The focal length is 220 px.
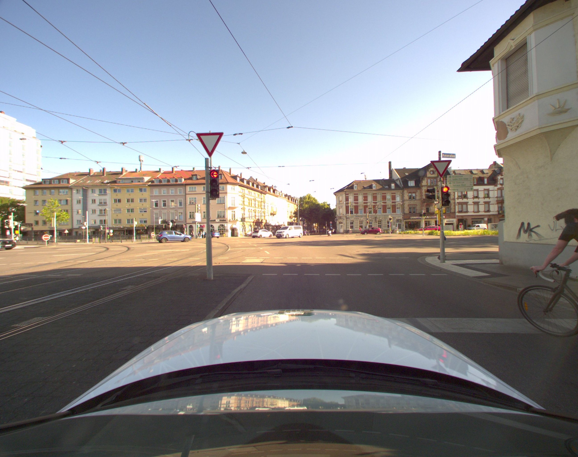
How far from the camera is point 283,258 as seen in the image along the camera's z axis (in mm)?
10403

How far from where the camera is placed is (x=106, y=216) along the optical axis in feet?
192

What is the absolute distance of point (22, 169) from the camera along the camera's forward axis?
77.9 metres

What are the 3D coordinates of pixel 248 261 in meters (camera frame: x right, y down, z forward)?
(-1.93, 1.49, 9.42)

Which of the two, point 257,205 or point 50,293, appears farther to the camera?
point 257,205

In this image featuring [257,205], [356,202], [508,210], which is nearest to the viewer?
[508,210]

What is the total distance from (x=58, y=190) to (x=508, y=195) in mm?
88392

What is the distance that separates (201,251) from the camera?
567 inches

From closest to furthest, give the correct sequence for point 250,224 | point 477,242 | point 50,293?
point 50,293 < point 477,242 < point 250,224

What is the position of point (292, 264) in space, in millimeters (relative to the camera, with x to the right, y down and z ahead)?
(-31, 1503, 8816)

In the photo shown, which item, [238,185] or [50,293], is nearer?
[50,293]

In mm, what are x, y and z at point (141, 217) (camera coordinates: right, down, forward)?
(-41094, -2704, 58457)

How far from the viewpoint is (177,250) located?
50.9 feet

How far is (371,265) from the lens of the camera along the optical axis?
8572mm

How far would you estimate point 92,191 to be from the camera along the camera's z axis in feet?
193

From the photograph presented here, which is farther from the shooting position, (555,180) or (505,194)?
(505,194)

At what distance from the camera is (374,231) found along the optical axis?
137 feet

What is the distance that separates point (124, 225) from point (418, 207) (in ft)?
259

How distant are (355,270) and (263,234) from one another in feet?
101

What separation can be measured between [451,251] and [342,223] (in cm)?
4619

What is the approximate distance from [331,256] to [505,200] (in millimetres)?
6945

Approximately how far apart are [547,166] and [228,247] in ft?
57.9

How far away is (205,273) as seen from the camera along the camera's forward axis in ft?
23.8
